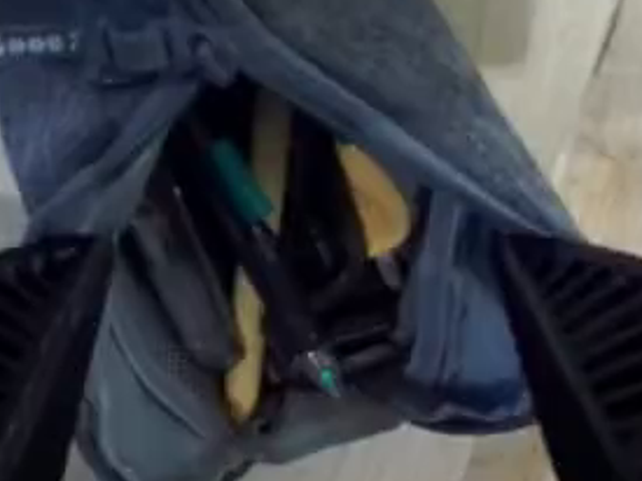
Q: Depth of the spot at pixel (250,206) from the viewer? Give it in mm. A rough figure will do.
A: 226
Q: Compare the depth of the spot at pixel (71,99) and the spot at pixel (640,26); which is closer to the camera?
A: spot at pixel (71,99)
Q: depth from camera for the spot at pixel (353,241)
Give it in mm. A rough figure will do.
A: 235
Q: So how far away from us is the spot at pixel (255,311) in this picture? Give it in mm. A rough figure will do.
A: 238
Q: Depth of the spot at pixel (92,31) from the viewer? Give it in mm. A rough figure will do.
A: 203
